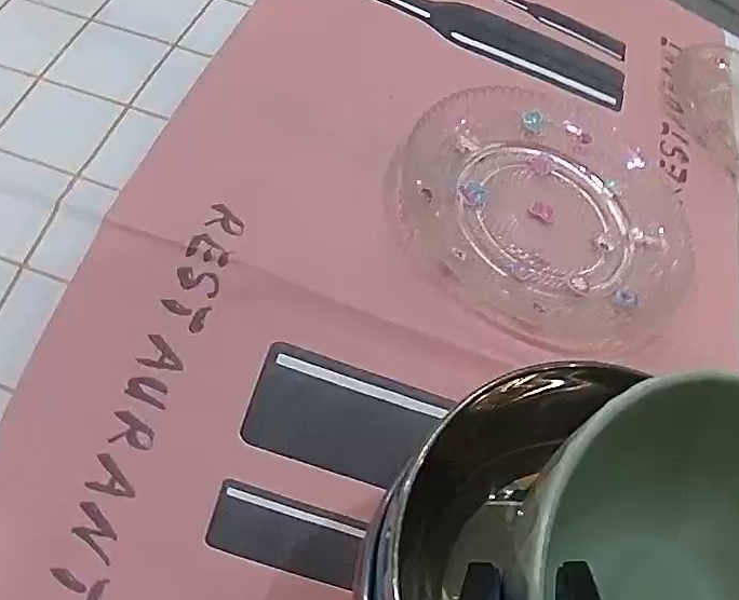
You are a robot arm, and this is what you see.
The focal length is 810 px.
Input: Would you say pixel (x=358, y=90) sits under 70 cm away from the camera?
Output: yes
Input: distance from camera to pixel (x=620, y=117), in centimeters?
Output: Estimated at 44.6 cm.
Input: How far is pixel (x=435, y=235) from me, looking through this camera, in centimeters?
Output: That's 35.8 cm.
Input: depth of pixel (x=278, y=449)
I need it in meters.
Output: The depth is 0.284 m.
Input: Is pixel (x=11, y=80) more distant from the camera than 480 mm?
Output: no
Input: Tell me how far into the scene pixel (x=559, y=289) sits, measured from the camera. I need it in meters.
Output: 0.359 m or so.
